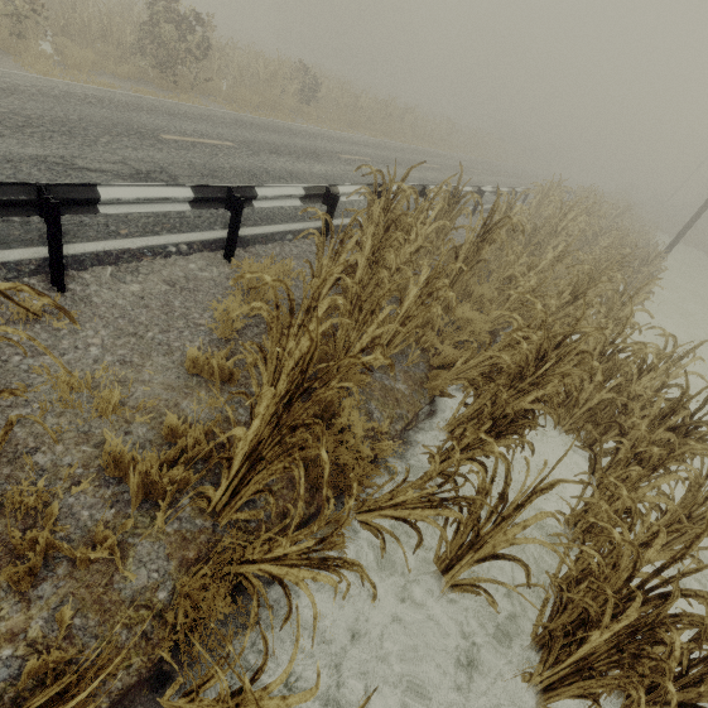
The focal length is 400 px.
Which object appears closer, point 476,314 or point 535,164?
point 476,314

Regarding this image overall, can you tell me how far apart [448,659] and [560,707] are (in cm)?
93

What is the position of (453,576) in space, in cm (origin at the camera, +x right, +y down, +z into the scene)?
(77, 169, 313)

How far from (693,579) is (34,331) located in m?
7.23

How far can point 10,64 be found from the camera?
9362 mm

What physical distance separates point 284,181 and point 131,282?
16.5 ft

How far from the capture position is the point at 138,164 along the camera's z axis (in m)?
6.51

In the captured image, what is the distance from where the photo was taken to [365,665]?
289cm

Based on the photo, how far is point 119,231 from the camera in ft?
16.2

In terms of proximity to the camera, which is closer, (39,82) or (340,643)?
(340,643)

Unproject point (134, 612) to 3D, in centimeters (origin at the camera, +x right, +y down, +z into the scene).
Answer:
(-123, 144, 237)

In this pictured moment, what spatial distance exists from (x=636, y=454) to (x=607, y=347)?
133 cm

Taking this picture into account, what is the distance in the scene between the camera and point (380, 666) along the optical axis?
2.91 metres

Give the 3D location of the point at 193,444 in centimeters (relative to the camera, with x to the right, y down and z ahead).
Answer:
(-116, 65, 301)

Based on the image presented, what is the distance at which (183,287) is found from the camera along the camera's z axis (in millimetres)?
4781

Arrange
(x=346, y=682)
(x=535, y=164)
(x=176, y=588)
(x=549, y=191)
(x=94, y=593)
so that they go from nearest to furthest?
(x=94, y=593) < (x=176, y=588) < (x=346, y=682) < (x=549, y=191) < (x=535, y=164)

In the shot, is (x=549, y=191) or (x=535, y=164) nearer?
(x=549, y=191)

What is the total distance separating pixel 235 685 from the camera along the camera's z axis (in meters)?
2.51

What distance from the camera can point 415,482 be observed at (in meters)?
3.07

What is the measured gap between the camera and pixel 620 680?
2324mm

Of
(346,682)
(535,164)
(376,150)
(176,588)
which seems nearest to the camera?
(176,588)
